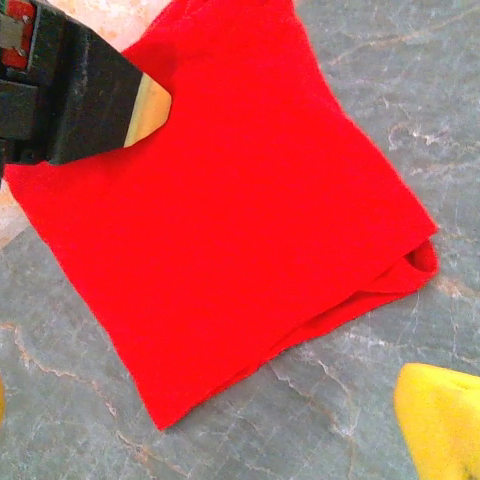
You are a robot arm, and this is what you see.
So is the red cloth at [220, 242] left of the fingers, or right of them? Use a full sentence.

To bring the tool in line with the red cloth, nudge it right.

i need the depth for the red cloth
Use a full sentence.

The red cloth sits 22.3 cm from the camera.

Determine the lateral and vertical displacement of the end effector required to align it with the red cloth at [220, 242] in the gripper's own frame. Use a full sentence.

To center the red cloth at [220, 242] on the tool axis, the gripper moves 1.3 cm to the right and 2.8 cm down.

